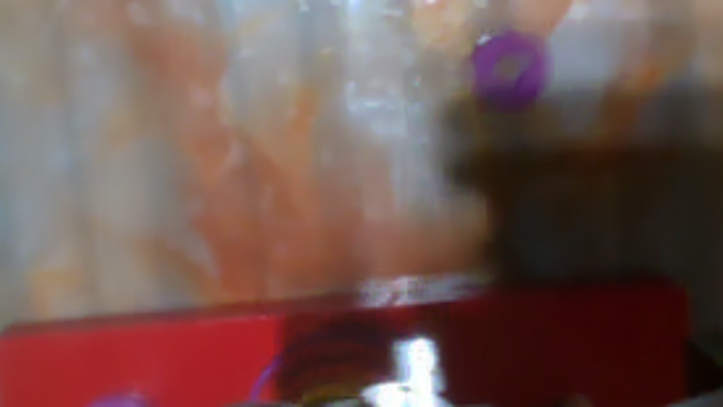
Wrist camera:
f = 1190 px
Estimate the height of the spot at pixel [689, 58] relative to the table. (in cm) around 0.0 cm
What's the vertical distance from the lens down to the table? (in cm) around 30.4 cm
